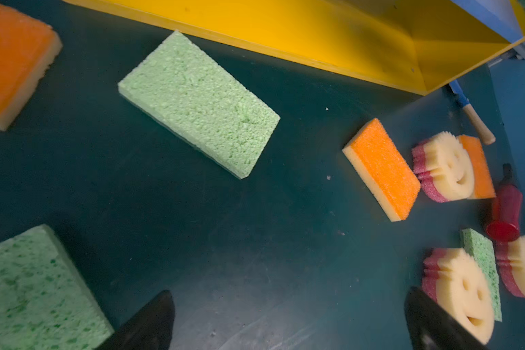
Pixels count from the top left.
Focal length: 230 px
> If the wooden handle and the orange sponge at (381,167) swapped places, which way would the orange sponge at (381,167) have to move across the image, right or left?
right
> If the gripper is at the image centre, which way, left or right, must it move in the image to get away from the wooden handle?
left
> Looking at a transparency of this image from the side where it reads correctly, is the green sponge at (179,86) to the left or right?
left
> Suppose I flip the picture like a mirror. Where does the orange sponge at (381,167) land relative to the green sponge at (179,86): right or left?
left
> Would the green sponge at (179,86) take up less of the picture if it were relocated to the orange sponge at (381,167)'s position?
yes
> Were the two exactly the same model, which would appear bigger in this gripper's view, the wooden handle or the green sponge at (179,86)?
the green sponge
